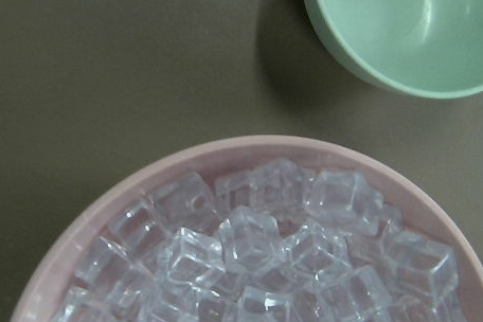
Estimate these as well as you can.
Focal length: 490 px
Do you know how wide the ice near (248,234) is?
26 mm

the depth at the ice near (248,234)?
221 mm

